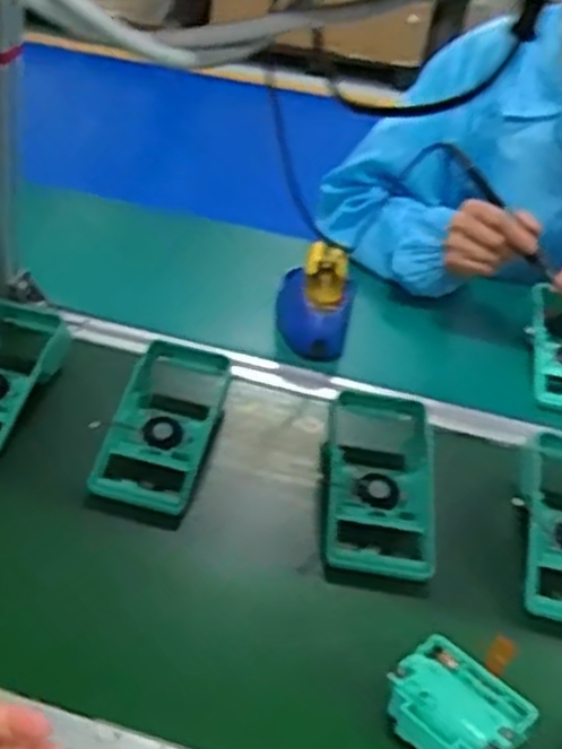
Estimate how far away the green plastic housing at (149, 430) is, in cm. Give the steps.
Edge pixels: (196, 347), (133, 507)
Real size ≈ 15.2 cm
Size in the image = √((196 - 133)² + (507 - 347)²) = 172 px
Focal length ≈ 870 px
Depth = focal length × real size / size in the image = 870 × 15.2 / 172 = 76.9 cm
